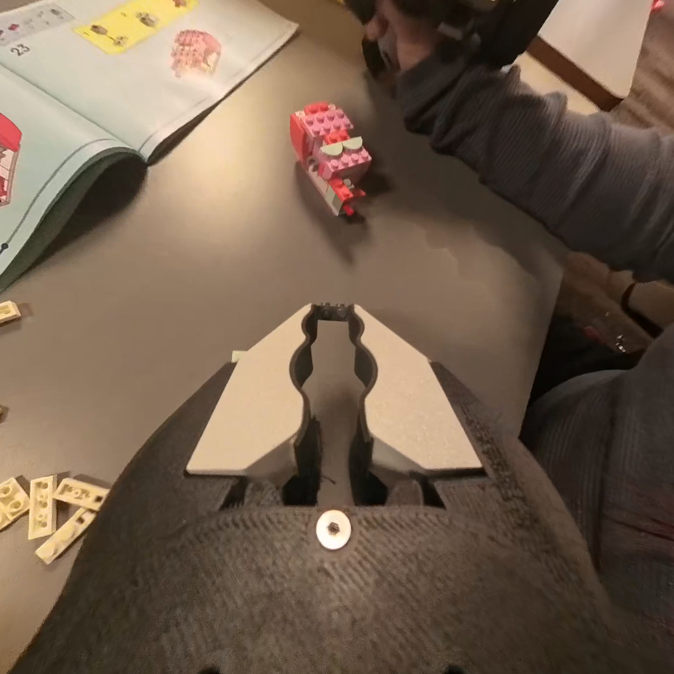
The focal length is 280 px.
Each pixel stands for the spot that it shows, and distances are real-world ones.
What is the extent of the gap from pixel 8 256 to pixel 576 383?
449 millimetres

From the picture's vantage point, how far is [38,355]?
142mm

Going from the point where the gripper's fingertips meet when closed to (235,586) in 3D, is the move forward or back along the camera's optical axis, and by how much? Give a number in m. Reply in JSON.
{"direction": "back", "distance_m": 0.109}

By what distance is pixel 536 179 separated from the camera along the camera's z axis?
9.31 inches

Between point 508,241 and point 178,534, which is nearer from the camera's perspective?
point 178,534

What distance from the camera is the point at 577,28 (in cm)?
37.0

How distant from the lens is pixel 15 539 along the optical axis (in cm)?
12.3

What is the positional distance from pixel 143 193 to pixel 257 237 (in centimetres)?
7.3

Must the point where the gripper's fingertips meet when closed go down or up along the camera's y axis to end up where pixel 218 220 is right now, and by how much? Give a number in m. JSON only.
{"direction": "up", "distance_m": 0.061}

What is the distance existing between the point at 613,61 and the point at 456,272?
43.2 cm

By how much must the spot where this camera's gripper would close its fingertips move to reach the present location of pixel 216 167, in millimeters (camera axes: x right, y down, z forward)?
(-83, -102, 43)

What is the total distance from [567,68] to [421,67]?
290 millimetres

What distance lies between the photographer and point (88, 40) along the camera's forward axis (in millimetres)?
193

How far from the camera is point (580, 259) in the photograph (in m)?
1.354

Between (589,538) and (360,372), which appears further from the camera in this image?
(589,538)

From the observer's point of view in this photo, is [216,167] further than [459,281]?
No

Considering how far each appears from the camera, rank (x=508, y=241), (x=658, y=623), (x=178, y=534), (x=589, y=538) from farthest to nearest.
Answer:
(x=508, y=241), (x=589, y=538), (x=658, y=623), (x=178, y=534)

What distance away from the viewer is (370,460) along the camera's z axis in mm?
74

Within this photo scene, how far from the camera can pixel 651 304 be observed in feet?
1.278

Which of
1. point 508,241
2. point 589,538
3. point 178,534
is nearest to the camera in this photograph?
point 178,534

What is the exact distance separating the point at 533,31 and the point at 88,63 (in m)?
0.291

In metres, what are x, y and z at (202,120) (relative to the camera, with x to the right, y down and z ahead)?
(-0.097, -0.155, 0.202)

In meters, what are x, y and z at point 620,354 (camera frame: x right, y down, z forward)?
(0.347, 0.022, 0.347)

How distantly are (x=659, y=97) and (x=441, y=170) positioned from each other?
3048 mm

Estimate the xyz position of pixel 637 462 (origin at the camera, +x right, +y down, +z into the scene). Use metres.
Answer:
(0.196, 0.082, 0.184)

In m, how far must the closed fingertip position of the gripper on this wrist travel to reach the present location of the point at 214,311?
0.076

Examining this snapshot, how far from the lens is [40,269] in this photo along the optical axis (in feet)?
0.499
